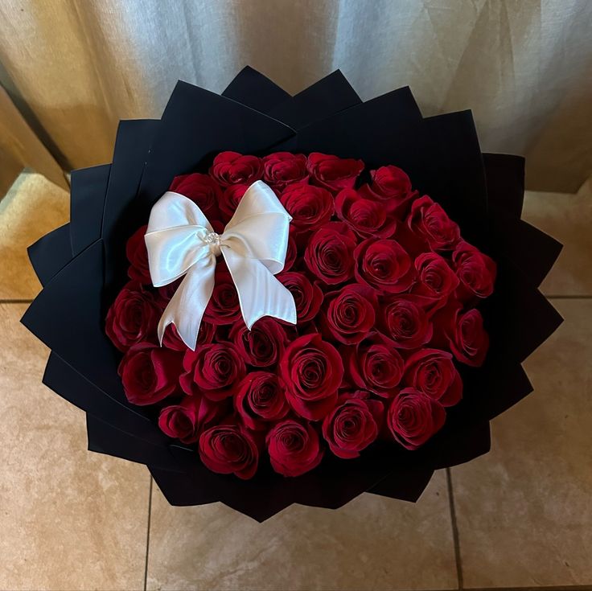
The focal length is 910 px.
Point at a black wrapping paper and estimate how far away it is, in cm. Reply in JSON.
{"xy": [260, 132], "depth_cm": 91.5}
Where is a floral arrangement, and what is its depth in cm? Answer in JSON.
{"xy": [291, 297], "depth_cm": 80.6}
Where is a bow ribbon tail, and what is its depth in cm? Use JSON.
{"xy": [190, 302], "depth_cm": 80.6}
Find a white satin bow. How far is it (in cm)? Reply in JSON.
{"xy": [237, 248], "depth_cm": 81.7}
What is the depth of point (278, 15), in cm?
99.0
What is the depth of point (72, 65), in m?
1.04
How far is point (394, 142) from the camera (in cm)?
91.9
